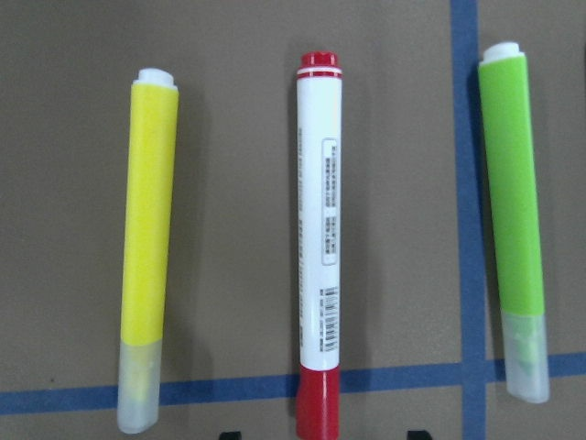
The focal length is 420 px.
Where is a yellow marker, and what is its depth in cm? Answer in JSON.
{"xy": [147, 238], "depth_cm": 14.9}
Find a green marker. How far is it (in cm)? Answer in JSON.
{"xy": [513, 221], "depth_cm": 15.2}
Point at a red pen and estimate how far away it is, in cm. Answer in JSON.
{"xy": [320, 248], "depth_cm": 14.9}
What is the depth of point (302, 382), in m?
0.160
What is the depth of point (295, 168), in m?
0.161
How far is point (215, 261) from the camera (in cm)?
16.5
